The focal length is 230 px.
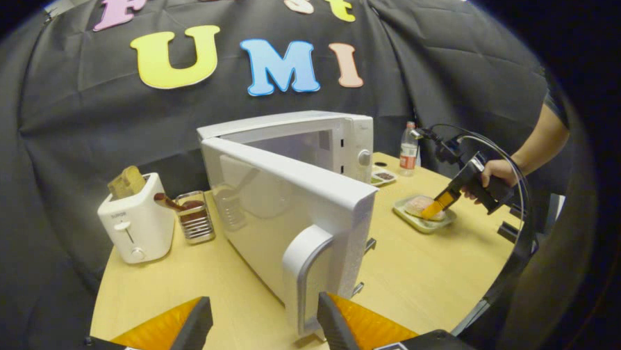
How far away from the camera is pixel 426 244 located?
1.502 feet

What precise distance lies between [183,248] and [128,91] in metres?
0.633

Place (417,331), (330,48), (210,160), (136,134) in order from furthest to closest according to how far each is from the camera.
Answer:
(330,48) > (136,134) > (210,160) > (417,331)

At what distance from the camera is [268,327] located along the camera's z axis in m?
0.262

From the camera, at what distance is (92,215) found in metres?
0.490

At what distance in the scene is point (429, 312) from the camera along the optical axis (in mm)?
277

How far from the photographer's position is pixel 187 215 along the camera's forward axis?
1.444ft

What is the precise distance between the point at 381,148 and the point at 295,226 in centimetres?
112.8

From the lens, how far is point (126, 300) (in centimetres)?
25.4

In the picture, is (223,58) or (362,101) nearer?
(223,58)

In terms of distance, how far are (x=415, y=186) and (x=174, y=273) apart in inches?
32.39

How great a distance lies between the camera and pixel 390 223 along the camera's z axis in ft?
1.809

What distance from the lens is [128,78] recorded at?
1.655 feet

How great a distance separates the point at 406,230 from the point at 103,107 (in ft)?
3.354

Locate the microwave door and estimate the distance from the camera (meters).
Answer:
(290, 215), 0.213 meters

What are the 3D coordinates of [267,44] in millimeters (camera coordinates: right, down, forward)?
(-139, -639, 779)

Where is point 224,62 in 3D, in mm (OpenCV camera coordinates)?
(-296, -506, 711)
